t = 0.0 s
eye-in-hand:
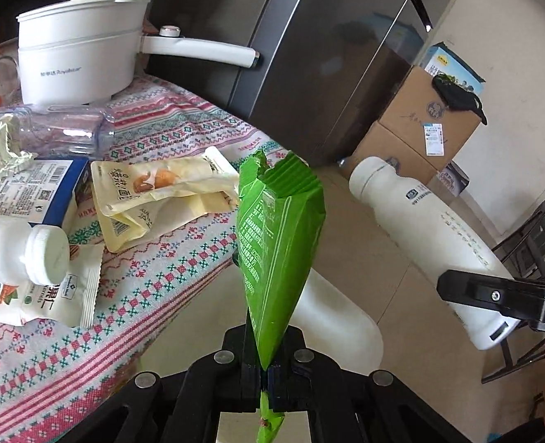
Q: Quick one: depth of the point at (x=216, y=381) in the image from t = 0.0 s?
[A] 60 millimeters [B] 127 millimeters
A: [A] 60 millimeters
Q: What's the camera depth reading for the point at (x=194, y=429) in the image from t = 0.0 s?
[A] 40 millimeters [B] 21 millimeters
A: [A] 40 millimeters
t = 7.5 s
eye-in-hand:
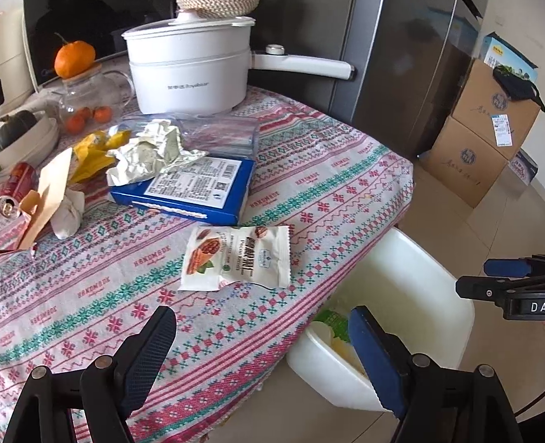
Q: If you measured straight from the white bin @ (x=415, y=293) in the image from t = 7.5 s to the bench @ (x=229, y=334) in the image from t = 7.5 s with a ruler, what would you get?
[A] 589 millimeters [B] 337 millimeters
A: [B] 337 millimeters
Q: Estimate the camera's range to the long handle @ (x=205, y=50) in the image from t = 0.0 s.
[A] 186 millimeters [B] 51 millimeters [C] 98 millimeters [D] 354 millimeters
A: [D] 354 millimeters
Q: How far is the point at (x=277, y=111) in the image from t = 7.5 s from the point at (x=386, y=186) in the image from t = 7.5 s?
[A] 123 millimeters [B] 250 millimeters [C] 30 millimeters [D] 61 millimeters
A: [B] 250 millimeters
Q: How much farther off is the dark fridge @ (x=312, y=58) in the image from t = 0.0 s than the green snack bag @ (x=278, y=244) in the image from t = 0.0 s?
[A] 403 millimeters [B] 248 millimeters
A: [A] 403 millimeters
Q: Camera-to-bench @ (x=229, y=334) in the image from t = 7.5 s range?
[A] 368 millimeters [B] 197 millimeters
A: [B] 197 millimeters
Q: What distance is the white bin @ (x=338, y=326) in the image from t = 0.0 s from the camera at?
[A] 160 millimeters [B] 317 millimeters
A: [B] 317 millimeters
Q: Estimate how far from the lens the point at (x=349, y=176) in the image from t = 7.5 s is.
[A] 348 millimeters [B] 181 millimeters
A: [A] 348 millimeters
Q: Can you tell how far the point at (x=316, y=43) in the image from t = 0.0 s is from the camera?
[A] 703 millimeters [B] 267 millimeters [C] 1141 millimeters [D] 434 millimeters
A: [D] 434 millimeters
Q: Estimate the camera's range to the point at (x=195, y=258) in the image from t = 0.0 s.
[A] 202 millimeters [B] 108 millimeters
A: [A] 202 millimeters
